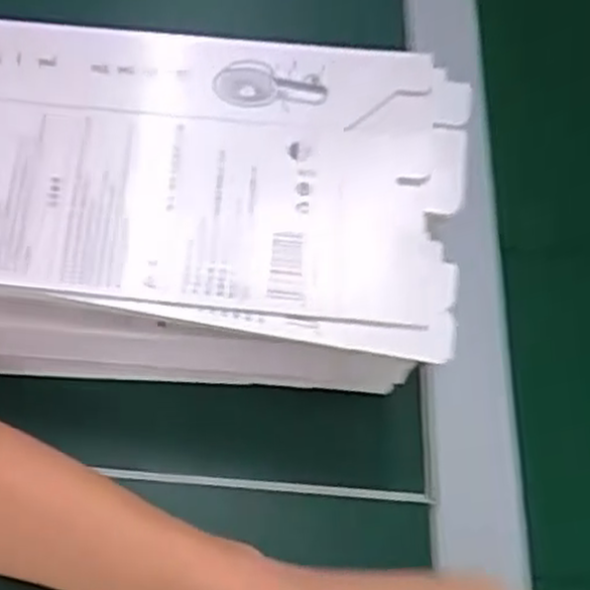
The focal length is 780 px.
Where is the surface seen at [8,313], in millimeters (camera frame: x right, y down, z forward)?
(-130, 7, 343)

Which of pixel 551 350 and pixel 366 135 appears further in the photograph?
pixel 551 350

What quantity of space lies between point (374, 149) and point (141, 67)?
11.5cm

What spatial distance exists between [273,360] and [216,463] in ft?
0.192

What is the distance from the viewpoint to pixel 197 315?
332 millimetres

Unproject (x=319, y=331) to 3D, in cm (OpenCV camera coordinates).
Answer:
(0.9, 1.6, 33.8)

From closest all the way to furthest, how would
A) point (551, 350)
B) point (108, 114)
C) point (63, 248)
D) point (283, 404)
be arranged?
1. point (63, 248)
2. point (108, 114)
3. point (283, 404)
4. point (551, 350)

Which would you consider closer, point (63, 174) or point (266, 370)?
point (63, 174)

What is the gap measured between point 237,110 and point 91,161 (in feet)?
0.238

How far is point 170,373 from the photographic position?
1.271 feet

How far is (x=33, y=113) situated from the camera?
1.190 ft

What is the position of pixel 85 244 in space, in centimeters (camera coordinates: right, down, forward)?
(-9.0, -2.2, 33.1)

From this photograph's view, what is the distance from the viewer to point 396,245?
36.0 centimetres

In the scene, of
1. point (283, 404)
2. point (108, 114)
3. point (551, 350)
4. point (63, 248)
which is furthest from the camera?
point (551, 350)

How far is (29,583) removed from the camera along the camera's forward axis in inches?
12.26

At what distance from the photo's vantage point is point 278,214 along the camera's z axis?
0.354 meters

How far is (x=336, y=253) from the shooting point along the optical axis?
35.1 cm

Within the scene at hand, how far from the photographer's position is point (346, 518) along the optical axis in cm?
39.2

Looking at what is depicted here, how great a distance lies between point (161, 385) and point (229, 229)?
9.8 centimetres

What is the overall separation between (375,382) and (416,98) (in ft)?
0.431

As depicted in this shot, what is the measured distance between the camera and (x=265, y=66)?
1.286 ft

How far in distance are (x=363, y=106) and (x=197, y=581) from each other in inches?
8.89
